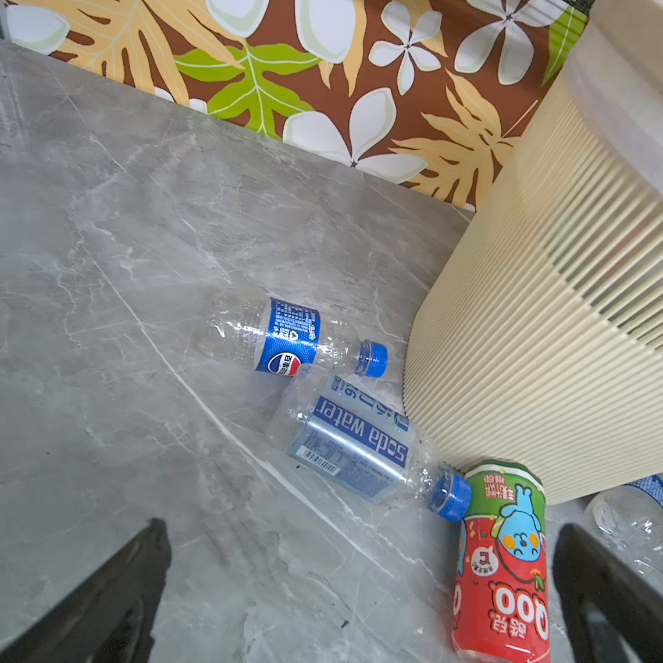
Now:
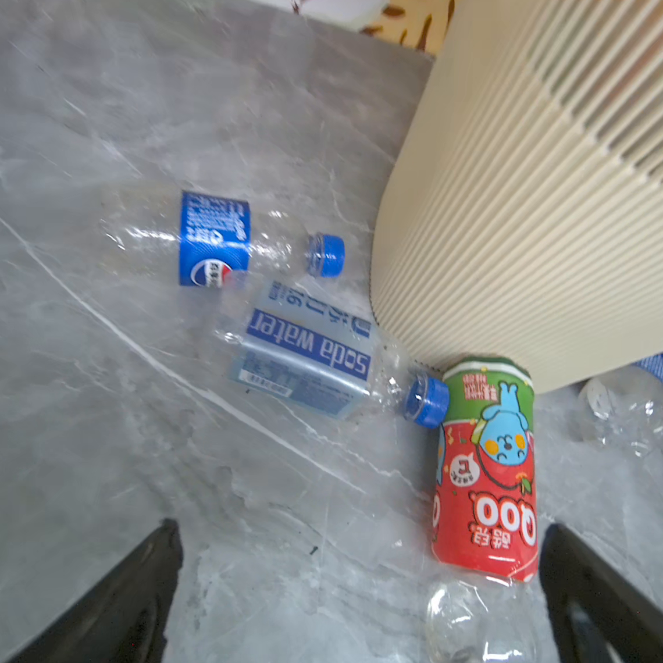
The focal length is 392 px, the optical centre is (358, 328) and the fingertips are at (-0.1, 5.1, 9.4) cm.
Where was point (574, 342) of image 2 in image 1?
[579, 457]
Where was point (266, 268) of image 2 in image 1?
[327, 364]
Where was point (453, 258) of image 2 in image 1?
[478, 376]
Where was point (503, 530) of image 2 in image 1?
[519, 620]
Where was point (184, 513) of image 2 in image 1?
[237, 569]
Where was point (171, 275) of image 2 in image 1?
[251, 361]
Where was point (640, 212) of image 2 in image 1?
[624, 358]
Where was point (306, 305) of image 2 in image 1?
[359, 397]
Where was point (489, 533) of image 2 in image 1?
[507, 621]
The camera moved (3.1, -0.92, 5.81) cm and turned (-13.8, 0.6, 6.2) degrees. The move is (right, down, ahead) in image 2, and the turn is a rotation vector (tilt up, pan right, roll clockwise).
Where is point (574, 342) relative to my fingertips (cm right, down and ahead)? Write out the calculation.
Match in image 1: (579, 457)
Lens distortion: small
With the camera's turn undone = (579, 457) rotated by (13.8, -0.6, -6.2) degrees = (572, 335)
Shift in y = 335 − 342 = -7 px, too small to triangulate
Estimated depth ≈ 24.8 cm
Right of the camera = (x − centre x) × depth / focal length = (574 − 358) × 24.8 / 392 = 13.7 cm
Down from the camera = (y − centre y) × depth / focal length = (342 − 328) × 24.8 / 392 = 0.9 cm
From the fingertips = (right, down, depth) − fingertips = (13.7, 0.9, 24.8) − (-0.1, 5.1, 9.4) = (13.8, -4.2, 15.4) cm
Is that point where the fingertips would close? no
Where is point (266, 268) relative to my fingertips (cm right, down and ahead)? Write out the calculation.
Match in image 1: (327, 364)
Lens distortion: small
With the camera's turn undone = (327, 364) rotated by (13.8, -0.6, -6.2) degrees = (322, 273)
Shift in x = 322 − 266 = 56 px
Pixels from centre = 322 − 358 = -36 px
Depth = (focal length × move right − pixels from centre × move ahead) / shift = (392 × 3.1 − (-36) × 5.81) / 56 = (1215.2 − (-209.16)) / 56 = 1424.36 / 56 = 25.4 cm
Right of the camera ≈ -6.0 cm
Down from the camera ≈ -3.6 cm
From the fingertips = (right, down, depth) − fingertips = (-6.0, -3.6, 25.4) − (-0.1, 5.1, 9.4) = (-5.9, -8.7, 16.0) cm
Is that point where the fingertips would close? no
